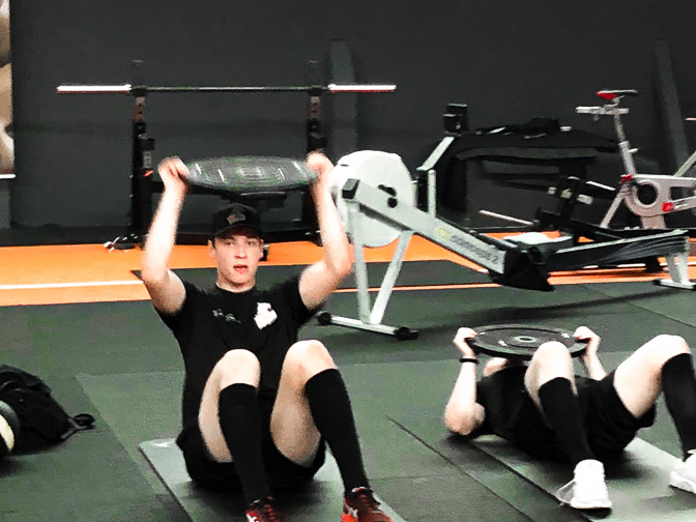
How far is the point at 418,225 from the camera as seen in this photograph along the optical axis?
7084 millimetres

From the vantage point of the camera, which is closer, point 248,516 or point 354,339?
point 248,516

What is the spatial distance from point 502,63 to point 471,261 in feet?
13.0

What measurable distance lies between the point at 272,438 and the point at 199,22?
22.4ft

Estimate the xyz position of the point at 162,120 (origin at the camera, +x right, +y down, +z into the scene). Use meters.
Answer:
(-1.27, -0.96, 10.38)

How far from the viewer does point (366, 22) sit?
10741mm

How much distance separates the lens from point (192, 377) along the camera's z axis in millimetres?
4001

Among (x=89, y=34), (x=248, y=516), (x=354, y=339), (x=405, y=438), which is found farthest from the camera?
(x=89, y=34)

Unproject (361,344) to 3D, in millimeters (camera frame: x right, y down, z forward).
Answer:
(62, 369, 6647)

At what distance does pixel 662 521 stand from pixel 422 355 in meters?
2.46

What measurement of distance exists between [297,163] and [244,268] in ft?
1.15

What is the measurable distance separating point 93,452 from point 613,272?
15.2 feet

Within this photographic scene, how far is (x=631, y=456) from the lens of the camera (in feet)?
15.2

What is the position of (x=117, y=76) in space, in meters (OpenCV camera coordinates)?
(-1.56, -1.25, 10.29)

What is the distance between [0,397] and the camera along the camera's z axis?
4826 mm

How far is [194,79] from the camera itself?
1042 cm

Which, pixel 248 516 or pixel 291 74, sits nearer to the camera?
pixel 248 516

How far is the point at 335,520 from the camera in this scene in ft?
13.0

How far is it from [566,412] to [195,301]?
1069 millimetres

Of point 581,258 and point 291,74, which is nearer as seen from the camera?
point 581,258

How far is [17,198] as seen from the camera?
1024cm

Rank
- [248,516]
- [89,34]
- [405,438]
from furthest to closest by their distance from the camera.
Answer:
1. [89,34]
2. [405,438]
3. [248,516]

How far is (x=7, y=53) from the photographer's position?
9.86 meters
